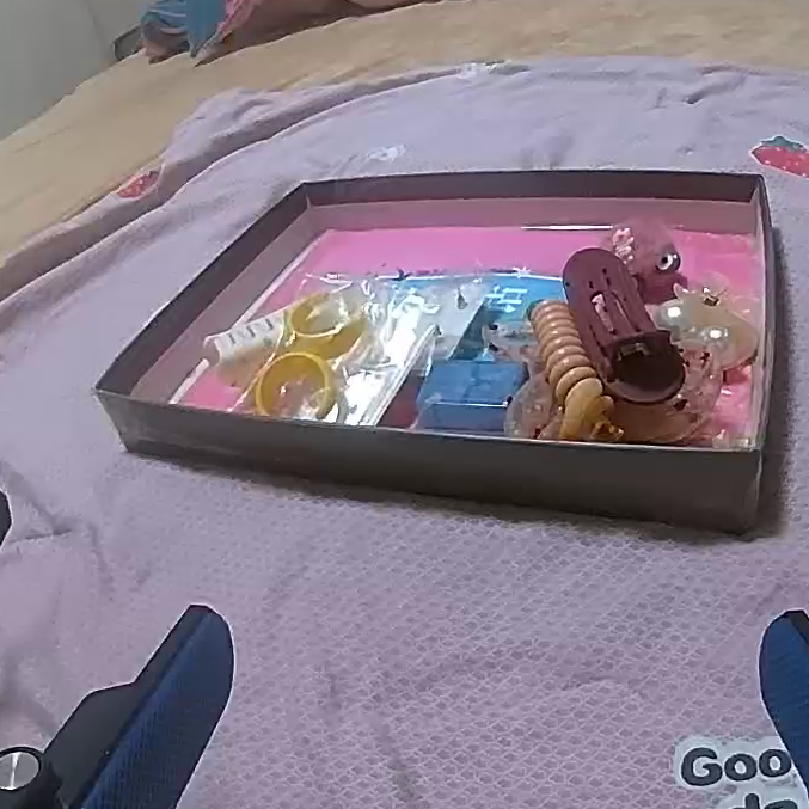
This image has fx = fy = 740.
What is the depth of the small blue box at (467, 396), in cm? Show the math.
True span ~ 3.8 cm
Edge pixels: (420, 395), (512, 397)
Span in the image = sqrt((512 - 420)**2 + (397 - 395)**2) = 92 px
Depth = focal length * true span / span in the image = 740 * 3.8 / 92 = 30.6 cm
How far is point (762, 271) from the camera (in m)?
0.330
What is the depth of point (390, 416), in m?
0.309
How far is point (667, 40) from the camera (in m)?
0.758
